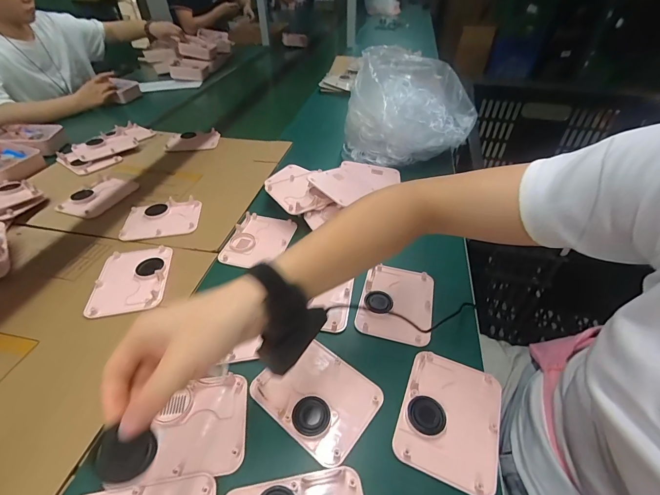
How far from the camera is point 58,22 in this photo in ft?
3.84

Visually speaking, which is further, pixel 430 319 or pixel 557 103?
pixel 557 103

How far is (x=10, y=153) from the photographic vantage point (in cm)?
71.8

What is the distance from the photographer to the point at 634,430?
0.730ft

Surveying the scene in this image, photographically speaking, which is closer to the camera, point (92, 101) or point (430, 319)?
point (430, 319)

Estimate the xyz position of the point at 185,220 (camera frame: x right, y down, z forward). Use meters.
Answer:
(-0.256, -0.048, 0.581)

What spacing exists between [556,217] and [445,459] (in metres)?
0.24

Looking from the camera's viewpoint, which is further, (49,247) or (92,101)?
(92,101)

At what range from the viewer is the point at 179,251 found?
531 mm

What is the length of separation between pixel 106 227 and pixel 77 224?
2.29 inches

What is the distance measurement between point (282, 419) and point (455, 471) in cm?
17.3

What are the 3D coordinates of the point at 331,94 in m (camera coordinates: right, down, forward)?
(0.004, -0.505, 1.086)

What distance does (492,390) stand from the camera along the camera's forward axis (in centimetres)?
36.5

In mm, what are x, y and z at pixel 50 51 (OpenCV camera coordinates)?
(-967, -678, 1136)

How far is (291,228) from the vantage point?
1.874 ft

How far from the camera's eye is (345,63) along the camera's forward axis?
1.42 meters

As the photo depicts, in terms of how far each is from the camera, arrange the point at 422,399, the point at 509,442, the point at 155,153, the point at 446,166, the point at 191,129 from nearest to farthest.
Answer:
the point at 422,399
the point at 509,442
the point at 155,153
the point at 446,166
the point at 191,129

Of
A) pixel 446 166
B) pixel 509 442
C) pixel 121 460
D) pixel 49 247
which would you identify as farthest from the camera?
pixel 446 166

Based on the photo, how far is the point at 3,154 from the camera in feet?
2.33

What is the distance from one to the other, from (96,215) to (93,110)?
684 millimetres

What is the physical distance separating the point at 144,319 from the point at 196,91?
1.18 meters

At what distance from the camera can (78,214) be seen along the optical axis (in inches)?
23.77

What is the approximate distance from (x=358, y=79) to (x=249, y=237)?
41.3 cm
